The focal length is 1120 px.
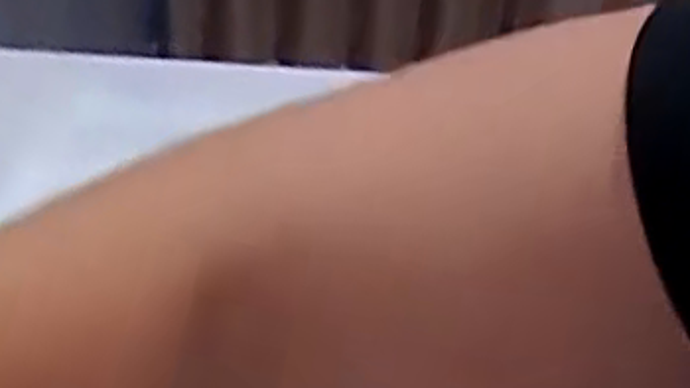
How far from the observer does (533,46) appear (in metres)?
0.28

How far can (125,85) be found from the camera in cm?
57.4

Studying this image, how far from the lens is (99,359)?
0.30 metres

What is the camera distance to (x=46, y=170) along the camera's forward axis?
0.52 m

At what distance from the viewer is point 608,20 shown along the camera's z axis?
0.28 metres

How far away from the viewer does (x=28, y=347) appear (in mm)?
297

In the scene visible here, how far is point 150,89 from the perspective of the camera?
57.3 cm

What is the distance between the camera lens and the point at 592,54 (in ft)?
0.90

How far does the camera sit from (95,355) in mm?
297
